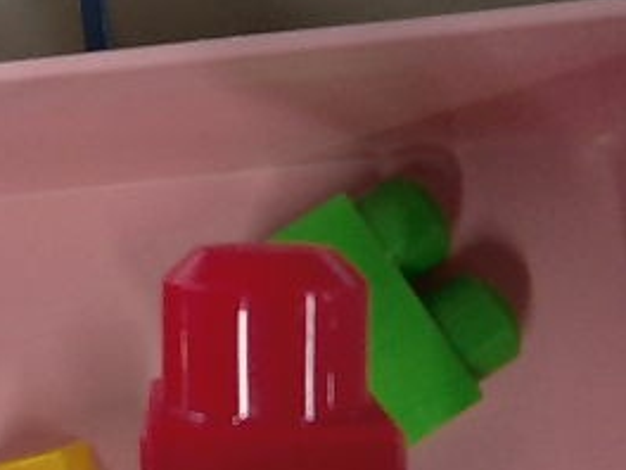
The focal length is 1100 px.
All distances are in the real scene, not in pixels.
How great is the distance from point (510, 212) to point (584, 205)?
0.068ft

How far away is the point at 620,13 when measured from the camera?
0.227 m

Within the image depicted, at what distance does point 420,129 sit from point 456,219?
35 millimetres

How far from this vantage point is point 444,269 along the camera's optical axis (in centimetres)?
31.6

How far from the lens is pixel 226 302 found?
136 mm

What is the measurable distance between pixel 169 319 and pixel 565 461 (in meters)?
0.203

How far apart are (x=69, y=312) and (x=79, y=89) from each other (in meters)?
0.102

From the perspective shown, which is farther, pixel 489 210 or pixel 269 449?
pixel 489 210

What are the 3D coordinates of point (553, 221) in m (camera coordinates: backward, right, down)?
(-0.325, 0.068, -0.004)

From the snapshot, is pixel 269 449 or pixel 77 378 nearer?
pixel 269 449

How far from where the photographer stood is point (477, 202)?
1.065 ft

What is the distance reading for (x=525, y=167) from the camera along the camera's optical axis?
0.326 m

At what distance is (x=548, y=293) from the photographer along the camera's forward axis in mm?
323

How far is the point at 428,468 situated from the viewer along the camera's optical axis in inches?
12.44

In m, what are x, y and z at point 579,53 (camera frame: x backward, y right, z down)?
(-0.249, 0.058, -0.040)

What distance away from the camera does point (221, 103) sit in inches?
9.99

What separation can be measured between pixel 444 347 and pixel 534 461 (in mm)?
54

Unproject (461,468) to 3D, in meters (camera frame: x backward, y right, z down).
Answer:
(-0.316, 0.040, 0.065)

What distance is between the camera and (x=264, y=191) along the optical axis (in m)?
0.322

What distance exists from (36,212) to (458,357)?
12.7 cm
